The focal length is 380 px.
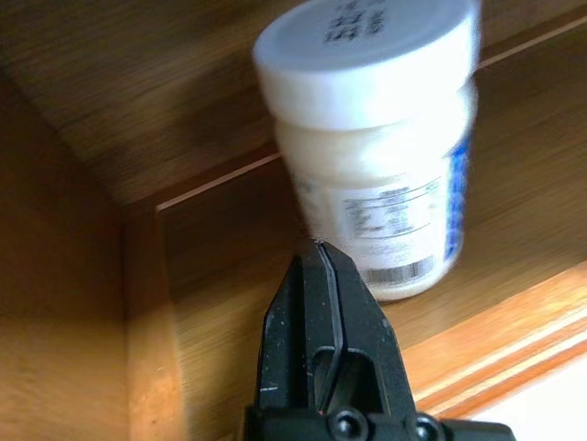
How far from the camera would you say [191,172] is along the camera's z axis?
0.246 metres

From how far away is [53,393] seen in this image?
0.101 metres

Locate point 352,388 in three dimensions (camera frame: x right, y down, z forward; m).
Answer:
(0.011, 0.032, 0.071)

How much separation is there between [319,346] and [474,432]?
29 millimetres

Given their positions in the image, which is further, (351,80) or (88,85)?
(88,85)

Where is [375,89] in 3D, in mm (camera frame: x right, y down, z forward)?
(18, -28, 81)

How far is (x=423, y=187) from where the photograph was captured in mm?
108

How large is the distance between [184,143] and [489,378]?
7.95 inches

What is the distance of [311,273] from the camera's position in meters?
0.093

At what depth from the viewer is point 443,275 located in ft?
0.423

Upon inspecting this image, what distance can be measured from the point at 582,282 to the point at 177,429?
15.3 centimetres

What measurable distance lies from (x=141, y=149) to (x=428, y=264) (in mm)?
178

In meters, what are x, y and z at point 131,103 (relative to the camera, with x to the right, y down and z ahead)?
(-0.091, -0.065, 0.210)

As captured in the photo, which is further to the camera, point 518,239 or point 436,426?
point 518,239

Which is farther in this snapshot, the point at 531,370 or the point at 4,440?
the point at 531,370

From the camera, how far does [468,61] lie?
0.306 ft

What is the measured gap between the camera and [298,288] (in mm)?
86

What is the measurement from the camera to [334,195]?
0.107 metres

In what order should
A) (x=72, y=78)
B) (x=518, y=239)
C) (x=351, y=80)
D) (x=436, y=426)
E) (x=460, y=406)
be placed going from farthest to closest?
(x=72, y=78) → (x=518, y=239) → (x=460, y=406) → (x=351, y=80) → (x=436, y=426)

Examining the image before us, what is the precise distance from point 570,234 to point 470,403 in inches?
3.27

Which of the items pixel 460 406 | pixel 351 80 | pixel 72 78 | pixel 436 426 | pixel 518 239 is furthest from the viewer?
pixel 72 78

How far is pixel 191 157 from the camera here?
242 mm

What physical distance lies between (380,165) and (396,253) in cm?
3.4
